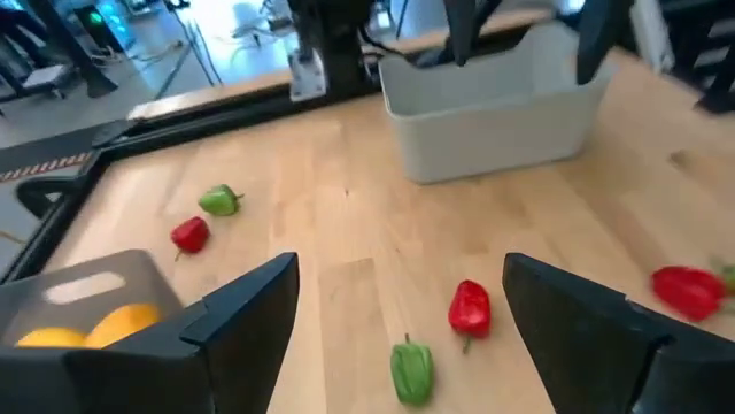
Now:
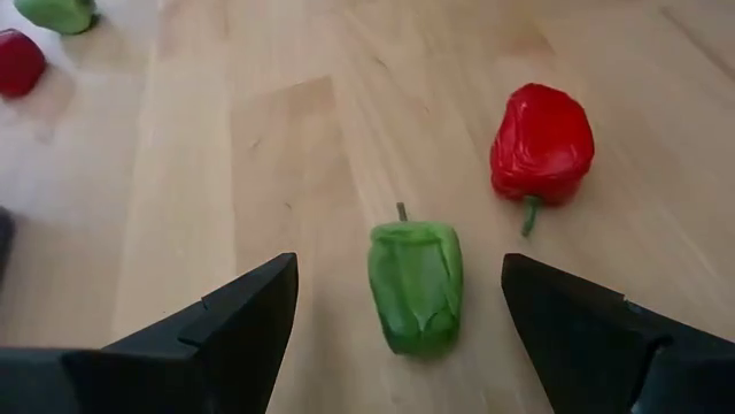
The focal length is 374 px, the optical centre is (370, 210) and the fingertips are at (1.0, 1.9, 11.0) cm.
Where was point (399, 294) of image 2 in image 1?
[403, 376]
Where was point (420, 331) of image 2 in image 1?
[412, 394]
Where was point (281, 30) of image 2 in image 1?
[346, 226]
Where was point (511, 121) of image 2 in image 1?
[457, 297]
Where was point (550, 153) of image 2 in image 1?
[473, 314]
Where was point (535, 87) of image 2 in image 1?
[469, 282]
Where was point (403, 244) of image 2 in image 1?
[406, 354]
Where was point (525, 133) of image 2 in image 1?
[463, 304]
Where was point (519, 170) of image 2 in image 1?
[459, 321]
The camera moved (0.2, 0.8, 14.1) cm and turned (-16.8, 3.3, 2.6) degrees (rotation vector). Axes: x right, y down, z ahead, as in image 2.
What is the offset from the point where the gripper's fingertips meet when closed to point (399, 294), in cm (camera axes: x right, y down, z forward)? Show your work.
Same point in image 1: (403, 376)
Lens distortion: small, but the shift is too small to rely on once the turn is undone
Depth by eye ≈ 9.4 cm
Right of the camera = (x − centre x) × depth / focal length = (399 − 370) × 9.4 / 374 = 0.7 cm
Down from the camera = (y − centre y) × depth / focal length = (294 − 210) × 9.4 / 374 = 2.1 cm
From the fingertips = (right, down, depth) − fingertips = (0.7, 2.1, 9.4) − (1.0, 1.9, 11.0) = (-0.3, 0.2, -1.6) cm
Would the fingertips close on that exact spot? yes
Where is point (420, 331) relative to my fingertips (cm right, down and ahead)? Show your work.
Same point in image 1: (412, 394)
Lens distortion: small
With the camera's turn undone = (412, 394) rotated by (16.8, -3.3, -2.6) degrees = (393, 270)
Disparity in y = 270 − 331 = -61 px
Pixels from centre = 270 − 210 = 60 px
Depth = (focal length × move down − pixels from centre × move ahead) / disparity = (374 × 0.8 − 60 × 14.1) / (-61) = (299.2 − 846) / (-61) = -546.8 / (-61) = 9.0 cm
Right of the camera = (x − centre x) × depth / focal length = (420 − 370) × 9.0 / 374 = 1.2 cm
Down from the camera = (y − centre y) × depth / focal length = (331 − 210) × 9.0 / 374 = 2.9 cm
From the fingertips = (right, down, depth) − fingertips = (1.2, 2.9, 9.0) − (1.0, 1.9, 11.0) = (0.2, 1.0, -2.0) cm
Would the fingertips close on that exact spot? yes
